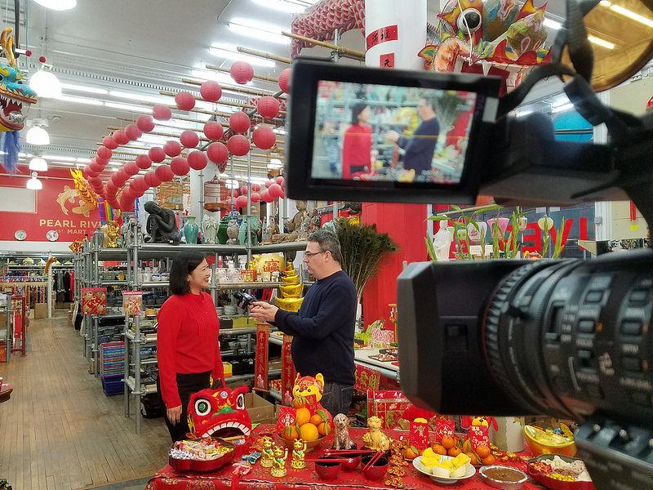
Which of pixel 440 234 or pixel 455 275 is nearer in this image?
pixel 455 275

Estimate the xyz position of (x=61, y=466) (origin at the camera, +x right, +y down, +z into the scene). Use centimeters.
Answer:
(-192, 160, 356)

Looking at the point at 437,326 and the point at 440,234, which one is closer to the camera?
the point at 437,326

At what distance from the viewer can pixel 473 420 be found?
1.93m

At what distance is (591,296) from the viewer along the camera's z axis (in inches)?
18.1

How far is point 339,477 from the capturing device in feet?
5.69

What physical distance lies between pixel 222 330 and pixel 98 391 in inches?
80.9

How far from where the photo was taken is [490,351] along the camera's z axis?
0.58m

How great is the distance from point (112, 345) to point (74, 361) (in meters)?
2.11

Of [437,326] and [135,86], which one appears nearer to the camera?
[437,326]

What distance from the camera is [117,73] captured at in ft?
24.5

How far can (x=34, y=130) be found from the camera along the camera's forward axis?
251 inches

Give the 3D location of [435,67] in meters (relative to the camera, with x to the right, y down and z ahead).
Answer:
(0.56, -0.91, 2.52)

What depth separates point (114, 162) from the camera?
43.7 ft

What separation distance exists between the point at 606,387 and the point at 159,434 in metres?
4.45

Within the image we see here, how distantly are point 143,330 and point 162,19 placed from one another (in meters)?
3.71

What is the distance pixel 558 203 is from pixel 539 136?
0.10 m

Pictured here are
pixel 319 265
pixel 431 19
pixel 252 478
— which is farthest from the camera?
pixel 431 19

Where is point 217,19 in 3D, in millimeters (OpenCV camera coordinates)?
(-1289, -2671, 5824)

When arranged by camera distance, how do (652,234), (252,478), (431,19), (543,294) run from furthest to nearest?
(431,19) → (252,478) → (543,294) → (652,234)

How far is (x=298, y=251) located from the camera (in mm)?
4965

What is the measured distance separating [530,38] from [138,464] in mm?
3687

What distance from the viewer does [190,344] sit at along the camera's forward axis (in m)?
2.72
